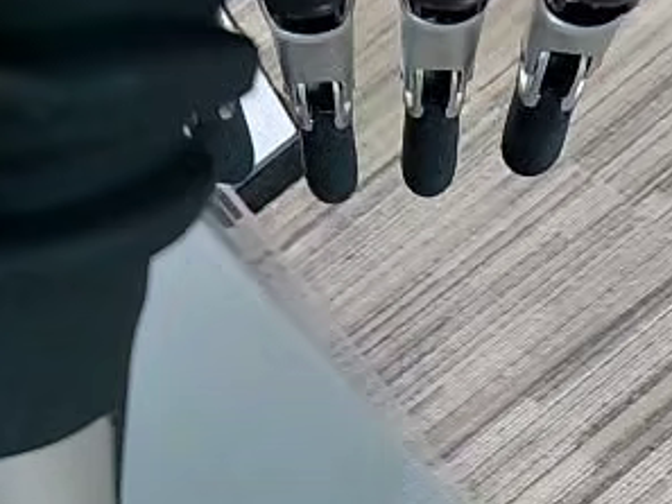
By my estimate, the surface at (1,353) is 7 cm from the camera.
By my estimate, the surface at (293,32) is 15 cm from the camera.
By my estimate, the surface at (460,367) is 59 cm from the camera.
By my estimate, the surface at (489,326) is 61 cm from the camera.
By my estimate, the surface at (451,57) is 16 cm from the camera.
